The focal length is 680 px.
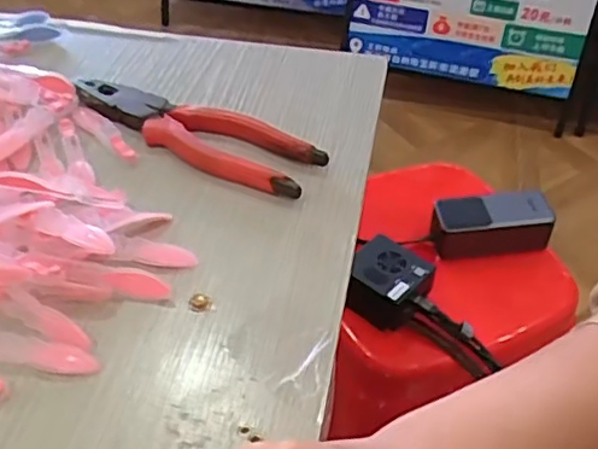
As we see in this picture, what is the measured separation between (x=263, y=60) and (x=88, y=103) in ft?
0.431

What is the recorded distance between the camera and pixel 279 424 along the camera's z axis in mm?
304

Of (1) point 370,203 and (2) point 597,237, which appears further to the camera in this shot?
(2) point 597,237

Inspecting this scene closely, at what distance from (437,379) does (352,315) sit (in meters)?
0.101

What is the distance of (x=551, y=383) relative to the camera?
0.301m

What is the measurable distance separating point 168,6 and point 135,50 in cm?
153.9

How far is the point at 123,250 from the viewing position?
367mm

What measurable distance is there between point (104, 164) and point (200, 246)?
0.100 metres

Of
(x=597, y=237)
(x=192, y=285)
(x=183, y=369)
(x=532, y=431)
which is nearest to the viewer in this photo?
(x=532, y=431)

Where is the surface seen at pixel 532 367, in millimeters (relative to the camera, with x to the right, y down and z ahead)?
(108, 66, 311)

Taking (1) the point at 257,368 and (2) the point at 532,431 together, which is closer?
(2) the point at 532,431

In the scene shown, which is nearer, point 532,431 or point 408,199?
point 532,431

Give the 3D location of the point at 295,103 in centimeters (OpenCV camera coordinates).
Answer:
(-0.2, -8.5, 47.9)

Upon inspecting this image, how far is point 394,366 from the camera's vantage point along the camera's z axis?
25.35 inches

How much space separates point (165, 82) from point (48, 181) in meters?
0.138

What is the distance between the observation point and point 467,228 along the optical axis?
706 mm

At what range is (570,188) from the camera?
4.862ft

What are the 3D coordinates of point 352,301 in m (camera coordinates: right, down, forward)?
(0.053, 0.075, 0.664)

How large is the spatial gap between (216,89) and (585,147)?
1377mm

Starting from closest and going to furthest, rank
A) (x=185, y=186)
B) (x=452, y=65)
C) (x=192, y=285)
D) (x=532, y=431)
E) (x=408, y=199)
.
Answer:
(x=532, y=431), (x=192, y=285), (x=185, y=186), (x=408, y=199), (x=452, y=65)

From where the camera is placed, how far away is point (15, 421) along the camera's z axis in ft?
1.013

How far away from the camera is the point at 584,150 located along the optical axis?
1.628m

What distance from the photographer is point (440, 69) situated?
1.587 meters
